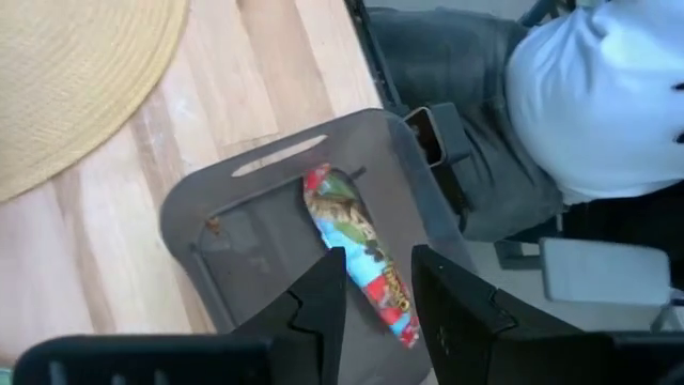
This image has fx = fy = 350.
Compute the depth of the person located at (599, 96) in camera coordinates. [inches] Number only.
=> 19.8
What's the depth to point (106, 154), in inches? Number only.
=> 8.3
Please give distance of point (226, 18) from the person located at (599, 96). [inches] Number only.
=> 20.6
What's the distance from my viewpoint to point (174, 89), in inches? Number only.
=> 9.1
